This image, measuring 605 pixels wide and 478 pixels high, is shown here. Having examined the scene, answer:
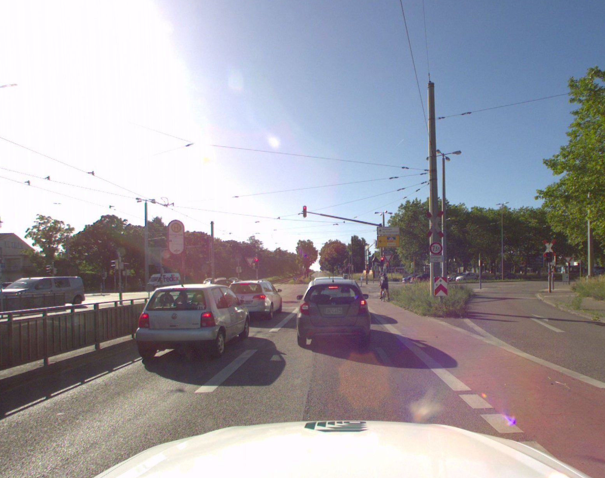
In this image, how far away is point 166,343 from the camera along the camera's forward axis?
7138 mm

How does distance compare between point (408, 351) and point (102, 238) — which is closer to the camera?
point (408, 351)

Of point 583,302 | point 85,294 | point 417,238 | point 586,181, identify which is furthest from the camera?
point 417,238

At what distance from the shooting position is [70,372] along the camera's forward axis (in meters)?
6.37

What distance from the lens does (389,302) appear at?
21.3 meters

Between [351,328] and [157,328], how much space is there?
3880mm

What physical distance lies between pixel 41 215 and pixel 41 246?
17.7 feet

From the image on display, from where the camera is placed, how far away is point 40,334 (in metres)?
6.68

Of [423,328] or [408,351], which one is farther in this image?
[423,328]

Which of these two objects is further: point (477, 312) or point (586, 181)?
point (586, 181)

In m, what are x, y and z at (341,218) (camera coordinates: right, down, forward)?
(3.29, -1.58, 31.06)

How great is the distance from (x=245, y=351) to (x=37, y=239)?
2915 inches

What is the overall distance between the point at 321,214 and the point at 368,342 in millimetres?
22471

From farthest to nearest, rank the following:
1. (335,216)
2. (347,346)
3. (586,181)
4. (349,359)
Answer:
(335,216), (586,181), (347,346), (349,359)

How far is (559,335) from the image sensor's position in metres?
8.99

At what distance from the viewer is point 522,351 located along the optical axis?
7085 millimetres

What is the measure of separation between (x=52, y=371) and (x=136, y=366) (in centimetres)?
123

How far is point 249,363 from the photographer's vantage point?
259 inches

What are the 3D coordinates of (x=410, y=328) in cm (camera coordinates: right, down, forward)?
(324, 262, 1071)

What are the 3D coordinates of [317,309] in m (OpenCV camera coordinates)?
(0.35, 1.52, 8.06)

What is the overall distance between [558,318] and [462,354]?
27.3 feet

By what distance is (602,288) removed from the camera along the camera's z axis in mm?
18219

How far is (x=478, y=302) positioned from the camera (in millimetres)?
20188
